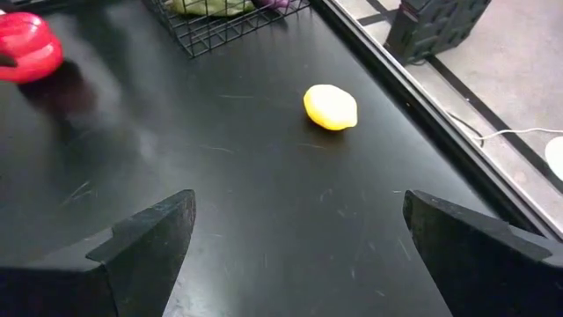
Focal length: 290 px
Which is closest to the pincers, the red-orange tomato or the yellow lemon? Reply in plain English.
Of the red-orange tomato and the yellow lemon, the one closer to the gripper's fingertips is the yellow lemon.
